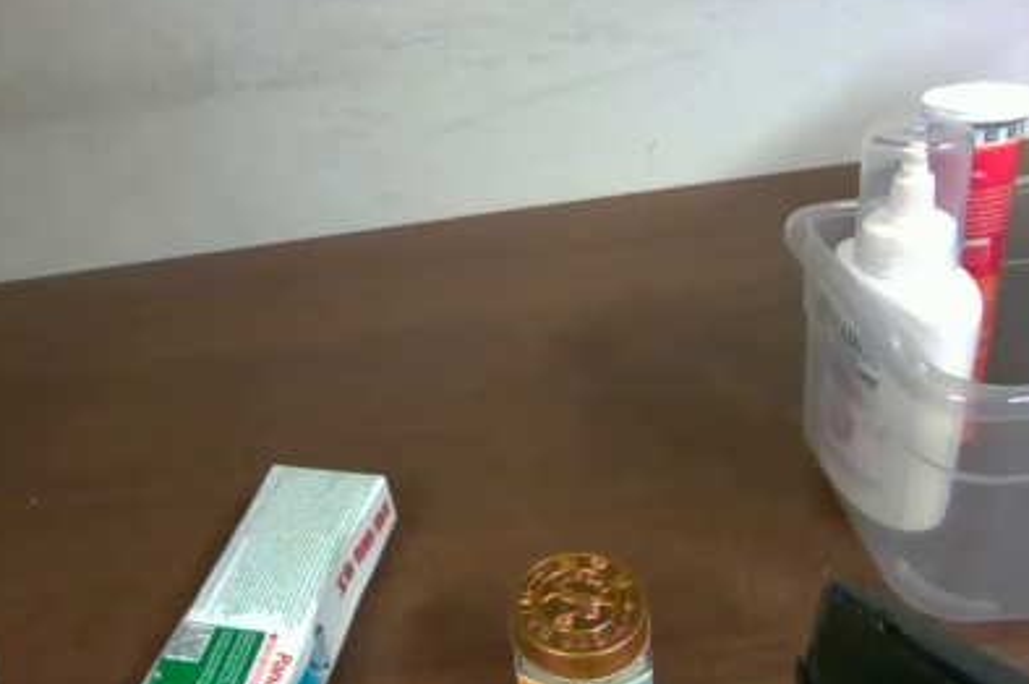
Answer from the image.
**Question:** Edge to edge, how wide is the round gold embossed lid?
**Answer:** 3.8cm.

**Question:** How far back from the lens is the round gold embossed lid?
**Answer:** 24.3cm.

